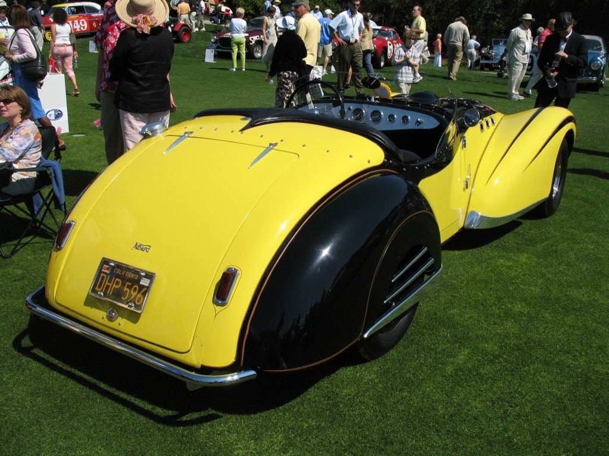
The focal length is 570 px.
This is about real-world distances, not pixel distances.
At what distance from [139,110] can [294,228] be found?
2.74 m

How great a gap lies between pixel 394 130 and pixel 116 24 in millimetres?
2648

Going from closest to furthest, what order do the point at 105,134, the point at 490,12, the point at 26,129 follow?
the point at 26,129 < the point at 105,134 < the point at 490,12

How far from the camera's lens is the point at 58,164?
14.5 feet

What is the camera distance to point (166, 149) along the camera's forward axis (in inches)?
131

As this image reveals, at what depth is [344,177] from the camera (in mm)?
2928

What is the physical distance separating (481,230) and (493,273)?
0.91 meters

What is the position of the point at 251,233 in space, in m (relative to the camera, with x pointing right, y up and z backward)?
(-0.25, -0.03, -2.65)

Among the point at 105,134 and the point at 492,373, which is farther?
the point at 105,134

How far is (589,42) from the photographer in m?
17.2

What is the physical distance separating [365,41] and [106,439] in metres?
11.1

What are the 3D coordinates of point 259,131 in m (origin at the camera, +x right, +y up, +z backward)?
(-0.26, 0.57, -3.34)

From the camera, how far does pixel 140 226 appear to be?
2.86 meters

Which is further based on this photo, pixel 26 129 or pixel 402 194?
pixel 26 129

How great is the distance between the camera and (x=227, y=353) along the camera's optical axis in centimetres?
246

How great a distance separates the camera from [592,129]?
1050 centimetres

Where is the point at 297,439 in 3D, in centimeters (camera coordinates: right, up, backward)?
(-3, -96, -259)

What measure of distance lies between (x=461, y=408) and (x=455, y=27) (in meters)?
15.1

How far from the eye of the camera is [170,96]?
16.9 feet

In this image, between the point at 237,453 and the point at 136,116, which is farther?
the point at 136,116

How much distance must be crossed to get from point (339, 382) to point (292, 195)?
3.38 ft

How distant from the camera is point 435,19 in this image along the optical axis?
33.4 m

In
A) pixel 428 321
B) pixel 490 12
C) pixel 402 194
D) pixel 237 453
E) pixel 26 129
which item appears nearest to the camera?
pixel 237 453
